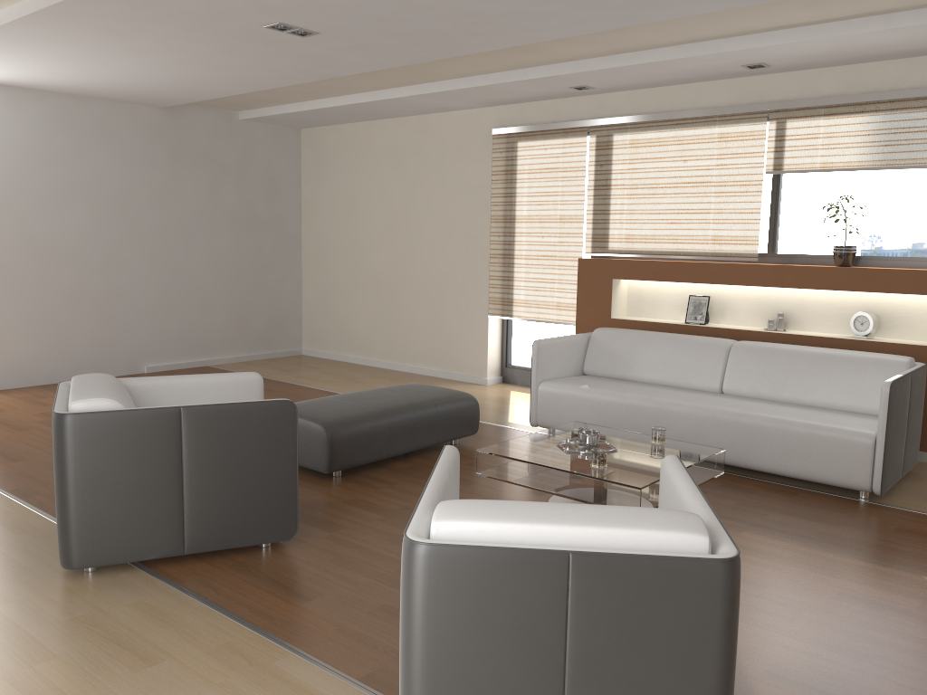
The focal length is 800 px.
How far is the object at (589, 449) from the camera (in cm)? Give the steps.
Edge pixels: (556, 445), (617, 449)
Real size: about 30.6 cm
Size in pixels = sqrt((617 - 556)^2 + (449 - 445)^2) = 61 px
Depth = focal length * real size / size in pixels = 800 * 30.6 / 61 = 401.3 cm
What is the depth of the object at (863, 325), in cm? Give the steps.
Edge pixels: (861, 311), (861, 337)
Real size: about 17.2 cm
Size in pixels = 337 - 311 = 26 px
Depth = focal length * real size / size in pixels = 800 * 17.2 / 26 = 529.2 cm
